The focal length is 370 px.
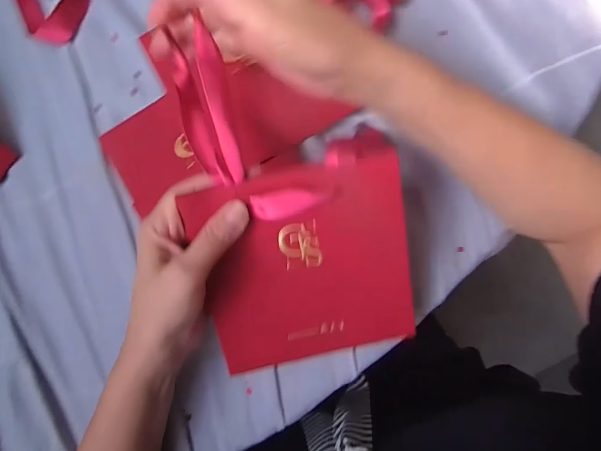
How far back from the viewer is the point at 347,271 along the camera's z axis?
253 mm

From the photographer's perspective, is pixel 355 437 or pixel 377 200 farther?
pixel 355 437

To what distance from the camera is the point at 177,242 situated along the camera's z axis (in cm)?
23.5

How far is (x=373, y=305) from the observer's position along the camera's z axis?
0.856 ft

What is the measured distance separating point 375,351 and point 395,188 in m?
0.142

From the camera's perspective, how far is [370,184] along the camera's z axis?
0.225m

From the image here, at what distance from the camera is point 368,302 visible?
0.855ft

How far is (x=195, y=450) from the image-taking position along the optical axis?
0.294 m

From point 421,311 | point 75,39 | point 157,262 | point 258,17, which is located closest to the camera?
point 258,17

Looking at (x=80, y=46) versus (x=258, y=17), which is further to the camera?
(x=80, y=46)

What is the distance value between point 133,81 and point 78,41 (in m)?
0.063

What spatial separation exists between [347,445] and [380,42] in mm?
294

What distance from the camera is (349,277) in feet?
0.838

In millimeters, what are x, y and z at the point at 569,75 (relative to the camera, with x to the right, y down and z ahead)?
(219, -122, 299)

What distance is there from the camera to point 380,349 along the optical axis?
0.293m

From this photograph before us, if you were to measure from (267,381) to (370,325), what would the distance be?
0.320 ft

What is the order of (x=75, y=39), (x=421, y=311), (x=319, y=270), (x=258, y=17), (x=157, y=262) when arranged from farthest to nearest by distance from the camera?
(x=75, y=39), (x=421, y=311), (x=319, y=270), (x=157, y=262), (x=258, y=17)

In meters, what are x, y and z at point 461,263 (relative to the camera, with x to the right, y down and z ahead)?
(0.129, 0.030, 0.296)

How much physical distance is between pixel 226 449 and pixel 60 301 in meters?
0.185

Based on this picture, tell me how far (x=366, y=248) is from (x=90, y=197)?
0.240 metres

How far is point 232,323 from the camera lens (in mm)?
260

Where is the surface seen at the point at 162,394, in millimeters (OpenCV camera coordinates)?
(-94, 115, 250)

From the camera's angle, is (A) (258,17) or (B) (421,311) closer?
(A) (258,17)
